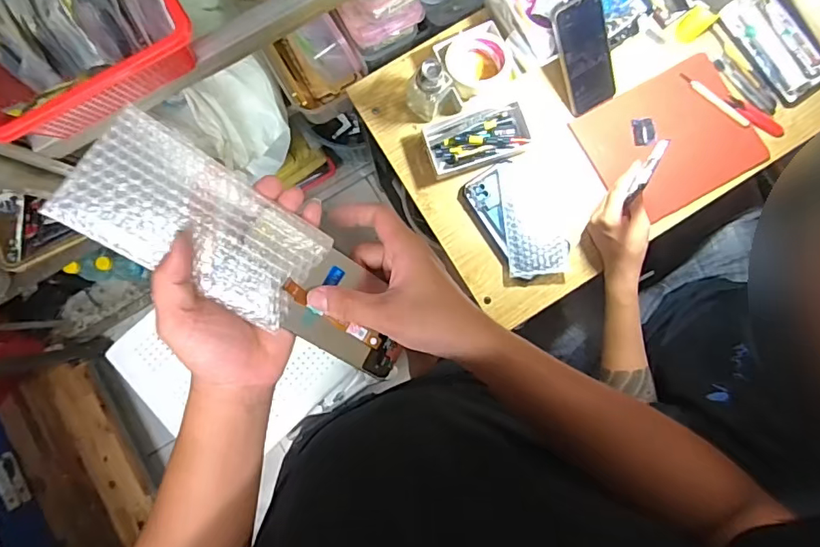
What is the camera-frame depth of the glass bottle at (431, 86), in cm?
73.0
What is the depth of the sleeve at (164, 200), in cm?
35.1
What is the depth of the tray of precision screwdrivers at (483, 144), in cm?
76.2
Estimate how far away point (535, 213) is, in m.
0.751
